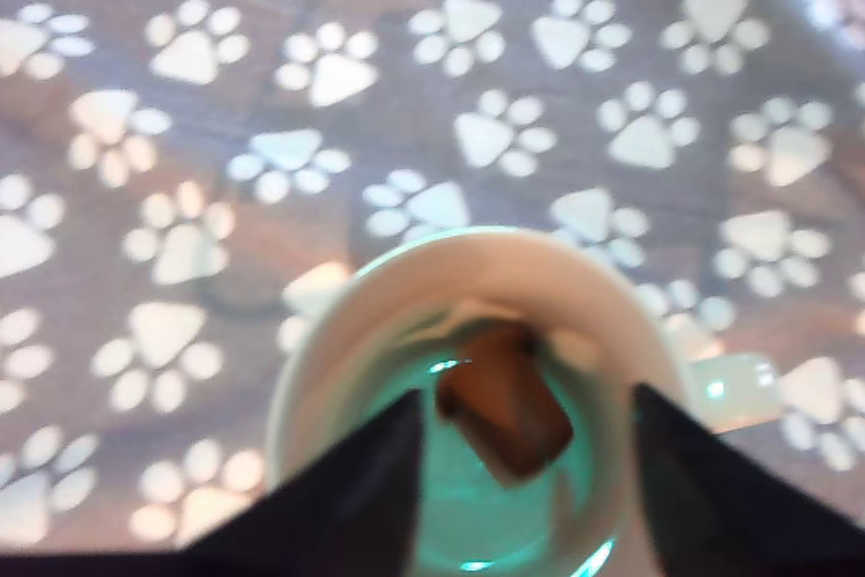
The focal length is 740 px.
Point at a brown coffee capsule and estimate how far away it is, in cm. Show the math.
Position in the image: (504, 397)
Edges: (459, 345), (560, 453)
Size in pixels = √((560 - 459)² + (453 - 345)²) = 148 px
Physical size ≈ 4.0 cm
Distance = focal length × physical size / size in pixels = 740 × 4.0 / 148 = 20.0 cm
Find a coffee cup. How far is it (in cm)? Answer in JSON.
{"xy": [345, 338], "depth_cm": 15.9}
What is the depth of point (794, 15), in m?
0.269
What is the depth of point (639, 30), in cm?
26.3
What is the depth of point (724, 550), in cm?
8.9
